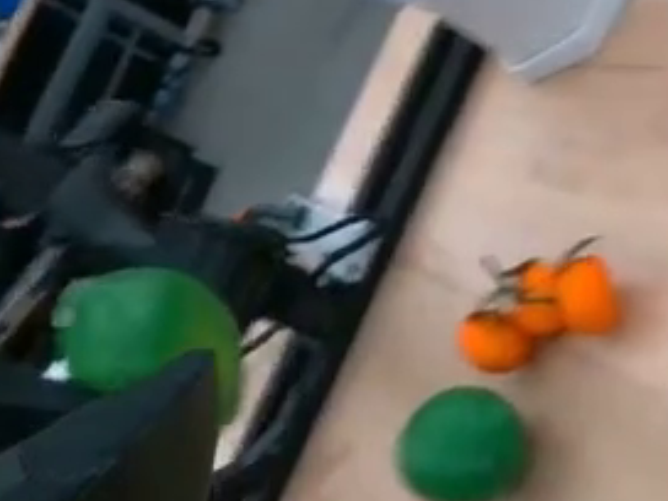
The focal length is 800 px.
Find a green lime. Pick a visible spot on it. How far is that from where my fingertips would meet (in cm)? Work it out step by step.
Where the fingertips would meet: pixel (451, 378), depth: about 10.9 cm
Green lime: pixel (465, 435), depth: about 44.4 cm
Ahead = object depth - fingertip depth = 44.4 - 10.9 = 33.5 cm
Right of the fingertips: about 4.0 cm
Down from the fingertips: about 8.9 cm
Straight-line distance = sqrt(ahead^2 + right^2 + down^2) = sqrt(33.5^2 + 4.0^2 + 8.9^2) = 34.9 cm
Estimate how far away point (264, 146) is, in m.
3.26
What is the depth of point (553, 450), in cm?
45.8
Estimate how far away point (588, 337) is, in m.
0.47
